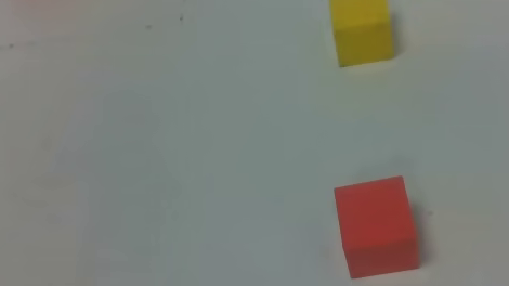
(1) Does the yellow cube at 362,21 lie within pixel columns width / 2 to width?
Solution: Yes.
(2) Pushing the red block at 374,210 from its left side in the image, would it travel toward the edge or the middle of the photo?
Solution: The edge.
